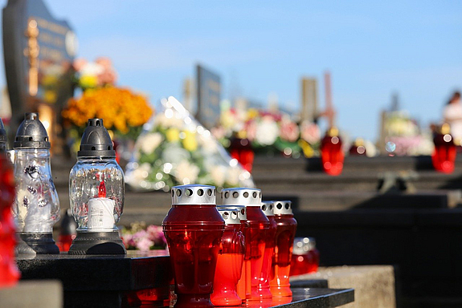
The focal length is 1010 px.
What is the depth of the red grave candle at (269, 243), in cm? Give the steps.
Opposite edges: (269, 201), (266, 298)
Actual span ≈ 38.9 cm
Apparent span = sqrt((269 - 266)^2 + (298 - 201)^2) = 97 px
Depth = focal length * actual span / apparent span = 1010 * 38.9 / 97 = 405.0 cm
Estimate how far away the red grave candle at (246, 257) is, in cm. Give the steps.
Opposite edges: (224, 205), (245, 301)
Actual span ≈ 37.0 cm
Apparent span = sqrt((245 - 224)^2 + (301 - 205)^2) = 98 px
Depth = focal length * actual span / apparent span = 1010 * 37.0 / 98 = 381.3 cm
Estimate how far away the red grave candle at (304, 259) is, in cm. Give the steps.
Opposite edges: (304, 237), (304, 274)
Actual span ≈ 23.6 cm
Apparent span = 274 - 237 = 37 px
Depth = focal length * actual span / apparent span = 1010 * 23.6 / 37 = 644.2 cm
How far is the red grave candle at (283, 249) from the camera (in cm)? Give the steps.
Opposite edges: (285, 200), (281, 297)
Actual span ≈ 40.7 cm
Apparent span = sqrt((285 - 281)^2 + (297 - 200)^2) = 97 px
Depth = focal length * actual span / apparent span = 1010 * 40.7 / 97 = 423.8 cm
